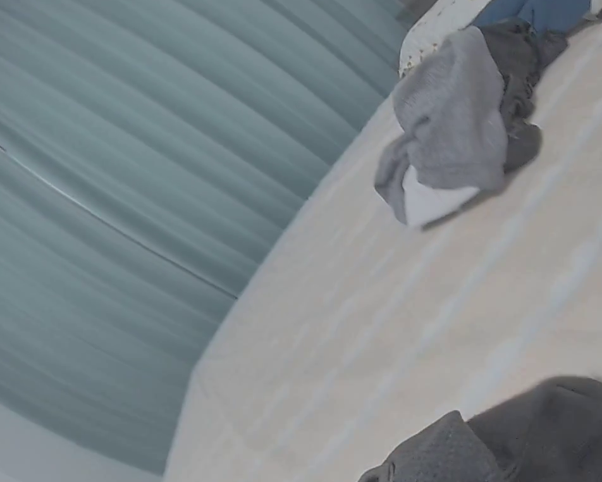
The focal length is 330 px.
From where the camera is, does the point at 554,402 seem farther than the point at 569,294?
No

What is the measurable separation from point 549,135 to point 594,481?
0.297 m

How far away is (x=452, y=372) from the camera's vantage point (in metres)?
0.200

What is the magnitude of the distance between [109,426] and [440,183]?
2465 millimetres

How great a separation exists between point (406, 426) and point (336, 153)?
56.45 inches

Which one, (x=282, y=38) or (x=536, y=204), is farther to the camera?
(x=282, y=38)

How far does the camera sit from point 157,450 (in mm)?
1972

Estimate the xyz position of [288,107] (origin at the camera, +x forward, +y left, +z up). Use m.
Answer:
(1.473, 0.074, 0.591)

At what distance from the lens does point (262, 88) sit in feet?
4.739

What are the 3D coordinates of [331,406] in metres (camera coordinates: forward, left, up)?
(0.311, -0.025, -0.168)

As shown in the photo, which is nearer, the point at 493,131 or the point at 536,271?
the point at 536,271

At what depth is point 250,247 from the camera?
1637mm

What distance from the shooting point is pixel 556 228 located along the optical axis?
18.8 cm

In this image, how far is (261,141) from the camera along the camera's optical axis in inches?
59.23

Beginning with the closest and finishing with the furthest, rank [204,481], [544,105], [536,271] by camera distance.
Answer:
[536,271], [544,105], [204,481]

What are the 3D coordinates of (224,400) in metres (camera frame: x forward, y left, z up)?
(0.695, 0.185, -0.346)

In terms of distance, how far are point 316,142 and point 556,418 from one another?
1.509 m

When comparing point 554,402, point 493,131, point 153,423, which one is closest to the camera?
point 554,402

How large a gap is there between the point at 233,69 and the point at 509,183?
4.683 ft

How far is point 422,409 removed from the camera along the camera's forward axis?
0.204m

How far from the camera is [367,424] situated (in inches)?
9.69

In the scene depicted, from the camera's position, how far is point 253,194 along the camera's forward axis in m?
1.567

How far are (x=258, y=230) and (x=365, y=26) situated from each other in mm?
1068
